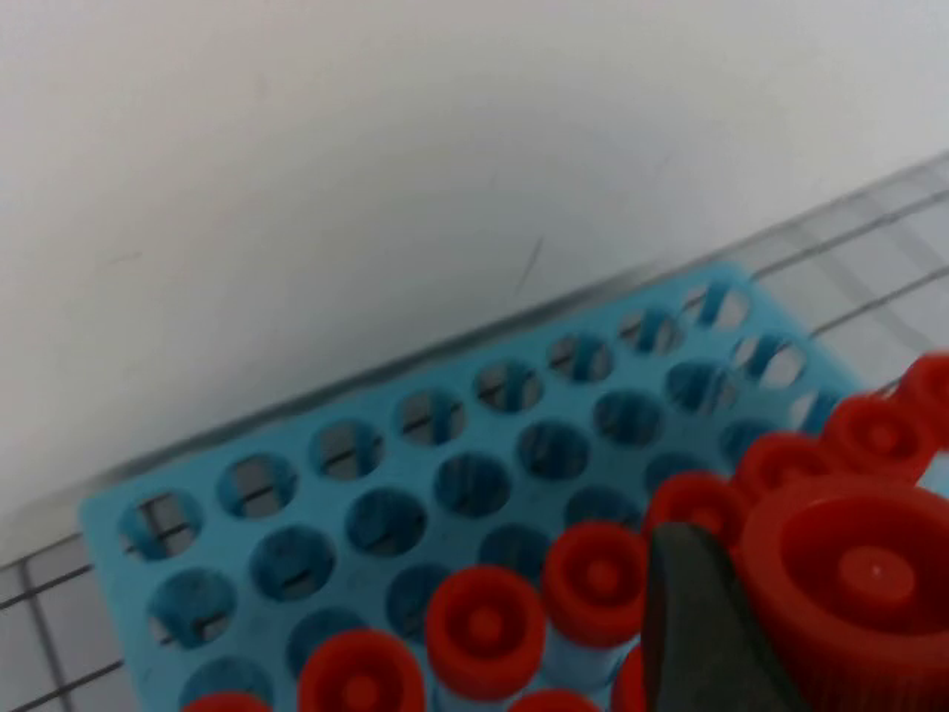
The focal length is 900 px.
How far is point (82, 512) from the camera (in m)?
0.30
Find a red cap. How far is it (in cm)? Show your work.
Location: (485, 623)
Endpoints: (426, 633), (544, 633)
Size in the image = 544 - 426 = 118 px
Physical size: about 2.9 cm
Depth = focal length * physical size / size in the image = 900 * 2.9 / 118 = 22.1 cm
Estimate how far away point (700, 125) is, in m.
0.39
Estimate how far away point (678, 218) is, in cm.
43.3
